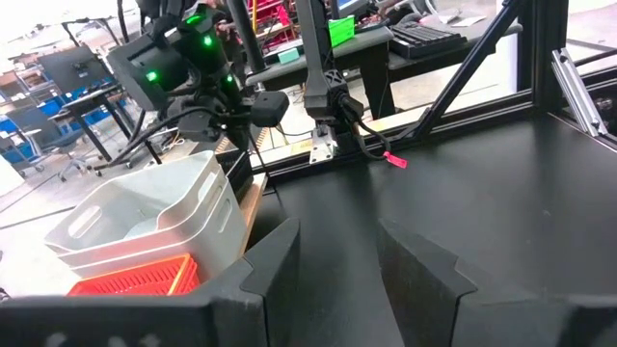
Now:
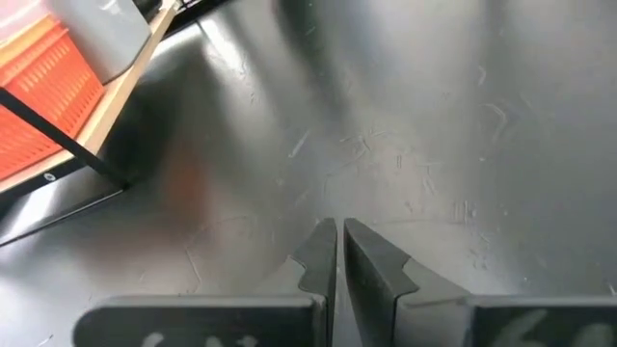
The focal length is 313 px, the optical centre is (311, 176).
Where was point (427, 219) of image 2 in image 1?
out of view
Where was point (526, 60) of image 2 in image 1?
out of view
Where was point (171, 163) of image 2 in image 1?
out of view
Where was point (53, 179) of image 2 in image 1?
out of view
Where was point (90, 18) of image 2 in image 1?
[214, 244]
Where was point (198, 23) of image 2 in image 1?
[277, 194]
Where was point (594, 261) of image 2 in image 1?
out of view
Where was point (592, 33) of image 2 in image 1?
out of view
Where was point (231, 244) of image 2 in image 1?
out of view
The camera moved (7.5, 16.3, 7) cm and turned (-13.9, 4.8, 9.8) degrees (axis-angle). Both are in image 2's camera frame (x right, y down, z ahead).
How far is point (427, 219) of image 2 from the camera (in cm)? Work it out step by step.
In image 1: out of view, so can't triangulate
Estimated depth ≈ 14.2 cm
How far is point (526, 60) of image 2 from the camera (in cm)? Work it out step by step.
In image 1: out of view, so can't triangulate
Estimated depth ≈ 17.6 cm
